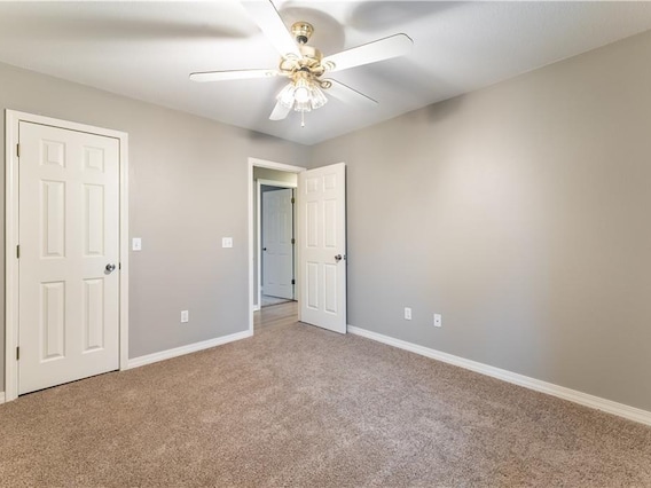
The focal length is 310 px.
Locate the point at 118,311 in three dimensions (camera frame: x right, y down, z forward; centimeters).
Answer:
(-181, 59, 273)

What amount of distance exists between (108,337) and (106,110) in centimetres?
194

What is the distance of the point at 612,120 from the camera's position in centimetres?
204

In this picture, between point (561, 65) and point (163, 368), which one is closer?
point (561, 65)

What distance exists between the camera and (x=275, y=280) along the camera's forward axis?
609cm

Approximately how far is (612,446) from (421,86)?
8.92 ft

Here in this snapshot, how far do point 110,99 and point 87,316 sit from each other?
1.86 m

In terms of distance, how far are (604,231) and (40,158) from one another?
4058mm

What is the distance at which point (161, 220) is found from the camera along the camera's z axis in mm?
2990

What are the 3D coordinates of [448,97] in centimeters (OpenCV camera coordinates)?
(112, -133, 284)

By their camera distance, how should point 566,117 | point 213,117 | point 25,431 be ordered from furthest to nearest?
1. point 213,117
2. point 566,117
3. point 25,431

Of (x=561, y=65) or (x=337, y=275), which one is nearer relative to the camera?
(x=561, y=65)

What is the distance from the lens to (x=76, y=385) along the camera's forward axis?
2.45 m

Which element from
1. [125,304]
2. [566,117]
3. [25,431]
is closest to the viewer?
[25,431]

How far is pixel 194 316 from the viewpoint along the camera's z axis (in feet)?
10.6

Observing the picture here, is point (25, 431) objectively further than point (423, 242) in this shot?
No

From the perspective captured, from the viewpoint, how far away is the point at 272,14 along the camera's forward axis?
52.3 inches

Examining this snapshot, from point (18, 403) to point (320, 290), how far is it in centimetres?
281

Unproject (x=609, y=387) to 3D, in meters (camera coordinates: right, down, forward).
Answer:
(1.88, 0.95, 2.06)

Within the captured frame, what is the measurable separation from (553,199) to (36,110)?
12.8 ft

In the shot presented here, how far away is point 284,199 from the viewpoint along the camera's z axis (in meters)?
5.83

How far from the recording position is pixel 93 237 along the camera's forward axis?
2.60 meters

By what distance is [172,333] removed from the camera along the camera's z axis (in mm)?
3063
